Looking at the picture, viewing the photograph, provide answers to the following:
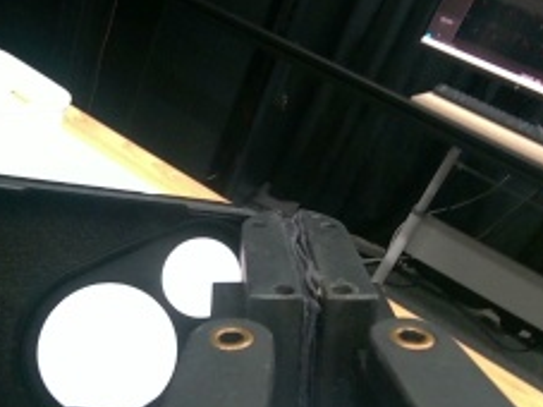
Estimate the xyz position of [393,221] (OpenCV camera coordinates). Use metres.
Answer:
(0.496, 0.076, 2.158)

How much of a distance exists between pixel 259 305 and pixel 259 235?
0.071ft

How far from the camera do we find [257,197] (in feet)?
7.156

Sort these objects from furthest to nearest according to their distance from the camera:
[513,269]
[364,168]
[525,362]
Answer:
[364,168]
[525,362]
[513,269]

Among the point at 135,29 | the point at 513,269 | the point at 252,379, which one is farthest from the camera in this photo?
the point at 513,269

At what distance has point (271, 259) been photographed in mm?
87

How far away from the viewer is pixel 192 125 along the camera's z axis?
5.261ft

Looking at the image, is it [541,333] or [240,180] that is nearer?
[240,180]

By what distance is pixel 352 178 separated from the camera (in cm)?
215.8

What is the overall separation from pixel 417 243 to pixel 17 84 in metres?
1.534

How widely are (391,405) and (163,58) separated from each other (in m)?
1.564

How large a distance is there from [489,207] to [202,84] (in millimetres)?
1062

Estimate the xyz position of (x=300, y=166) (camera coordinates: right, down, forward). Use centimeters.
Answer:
(11.8, -15.5, 222.6)

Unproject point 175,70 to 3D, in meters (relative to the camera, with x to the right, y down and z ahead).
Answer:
(-0.284, -0.390, 1.535)

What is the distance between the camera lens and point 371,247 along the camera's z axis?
2.198 m

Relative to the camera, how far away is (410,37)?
1.943 metres

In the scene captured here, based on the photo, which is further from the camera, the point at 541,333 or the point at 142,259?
the point at 541,333

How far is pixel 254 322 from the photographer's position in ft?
0.248

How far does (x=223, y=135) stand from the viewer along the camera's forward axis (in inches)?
63.48

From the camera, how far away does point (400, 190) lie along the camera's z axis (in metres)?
2.101

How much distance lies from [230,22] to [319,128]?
3.306 feet

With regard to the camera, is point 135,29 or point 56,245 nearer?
point 56,245

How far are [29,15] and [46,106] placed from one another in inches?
46.49
